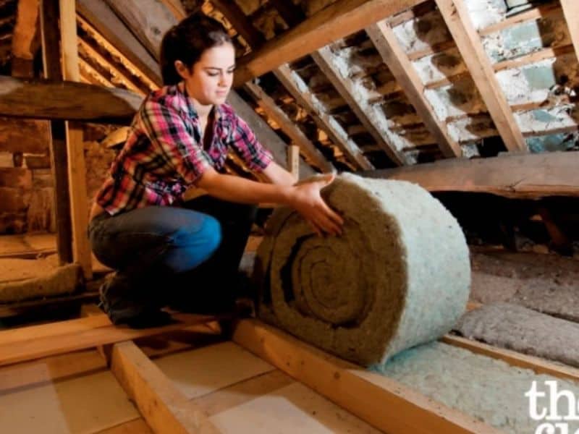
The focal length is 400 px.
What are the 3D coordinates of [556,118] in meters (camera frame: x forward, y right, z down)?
(2.19, 1.45, -0.53)

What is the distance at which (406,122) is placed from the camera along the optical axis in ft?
9.08

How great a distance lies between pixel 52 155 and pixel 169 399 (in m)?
1.90

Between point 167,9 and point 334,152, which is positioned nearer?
point 167,9

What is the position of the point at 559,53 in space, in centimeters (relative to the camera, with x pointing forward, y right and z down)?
(190, 127, -77)

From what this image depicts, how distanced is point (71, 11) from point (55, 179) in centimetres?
91

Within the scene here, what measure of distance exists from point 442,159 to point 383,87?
73 centimetres

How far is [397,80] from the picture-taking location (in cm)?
236

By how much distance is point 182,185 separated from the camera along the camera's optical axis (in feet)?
5.19

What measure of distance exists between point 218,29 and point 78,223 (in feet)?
4.60

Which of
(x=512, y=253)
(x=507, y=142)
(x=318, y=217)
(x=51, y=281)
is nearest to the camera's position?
(x=318, y=217)

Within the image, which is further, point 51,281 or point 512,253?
point 512,253

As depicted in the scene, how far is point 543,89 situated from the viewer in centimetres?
209

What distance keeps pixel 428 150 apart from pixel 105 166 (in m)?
4.59

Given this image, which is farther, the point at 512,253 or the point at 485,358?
the point at 512,253

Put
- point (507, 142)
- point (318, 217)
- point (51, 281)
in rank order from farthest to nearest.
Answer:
point (507, 142)
point (51, 281)
point (318, 217)

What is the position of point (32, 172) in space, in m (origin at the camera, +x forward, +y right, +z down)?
(5.09, -3.25, -0.56)

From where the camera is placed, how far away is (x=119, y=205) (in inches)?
57.0

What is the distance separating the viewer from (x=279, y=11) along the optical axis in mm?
2230

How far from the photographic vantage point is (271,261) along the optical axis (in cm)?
141

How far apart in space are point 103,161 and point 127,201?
188 inches

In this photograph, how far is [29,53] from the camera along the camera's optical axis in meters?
4.54

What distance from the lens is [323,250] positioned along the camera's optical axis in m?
1.24
